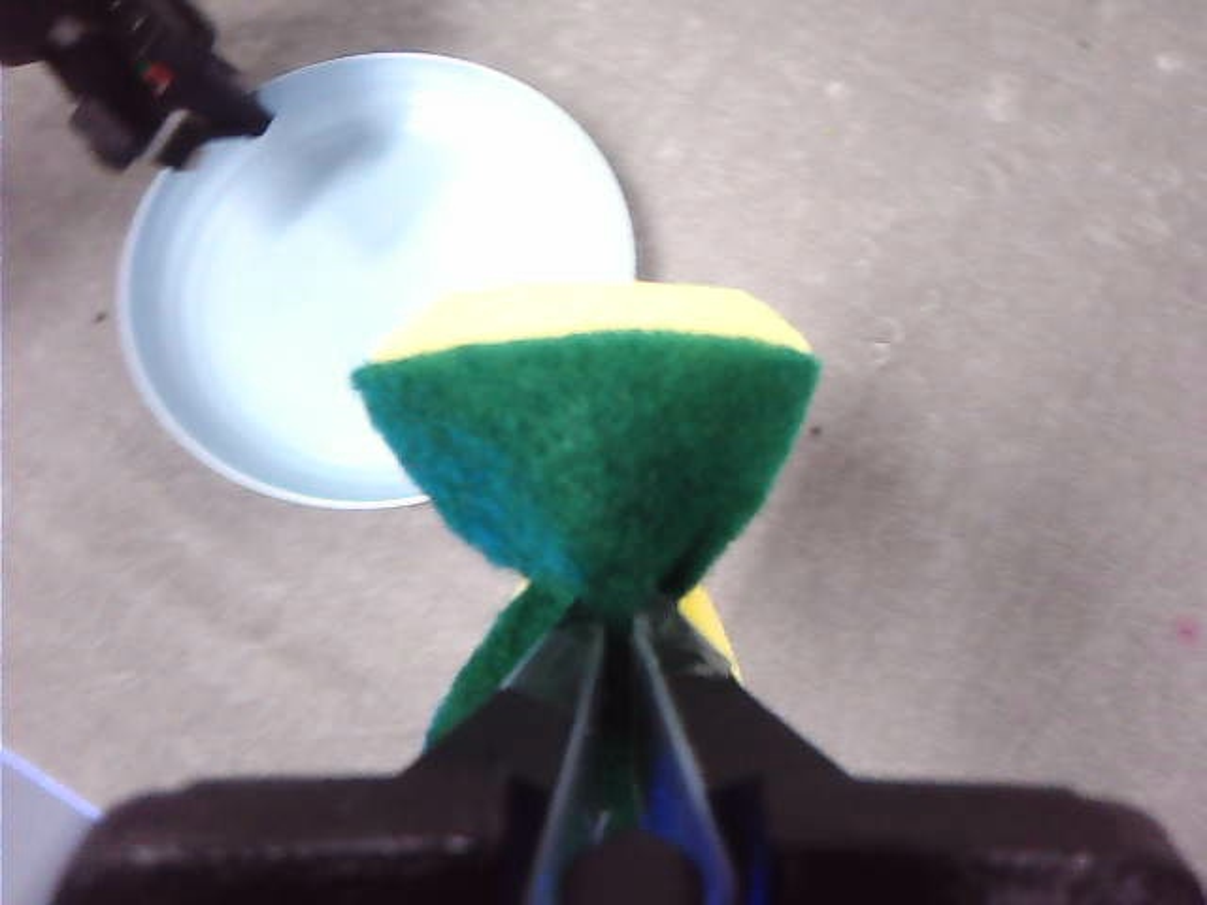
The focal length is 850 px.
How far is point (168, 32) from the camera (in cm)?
27.9
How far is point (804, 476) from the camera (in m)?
0.344
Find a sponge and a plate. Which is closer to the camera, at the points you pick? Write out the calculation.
Sponge: pixel (595, 455), depth ≈ 11.9 cm
Plate: pixel (378, 266), depth ≈ 36.3 cm
Compare the depths: 11.9 < 36.3
Answer: sponge
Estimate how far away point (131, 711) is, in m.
0.314
